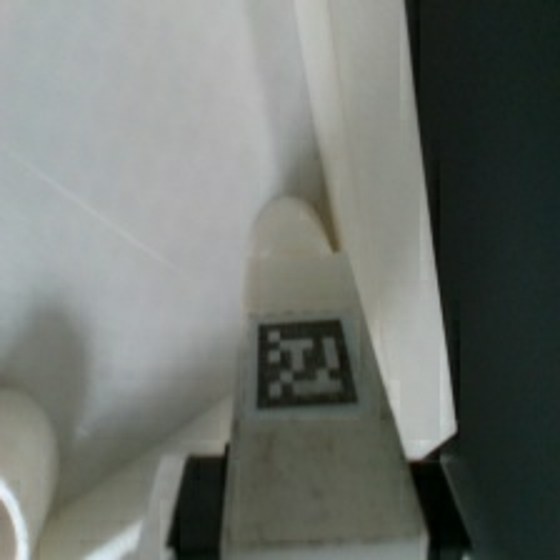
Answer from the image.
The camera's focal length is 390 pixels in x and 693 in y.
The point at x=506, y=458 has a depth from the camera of 17.9 centimetres.
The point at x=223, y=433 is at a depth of 15.5 centimetres.
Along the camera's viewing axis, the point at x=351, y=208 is 12.2 centimetres out.
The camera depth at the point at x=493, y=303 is 16.4 centimetres.
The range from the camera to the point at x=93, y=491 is 16.1 centimetres.
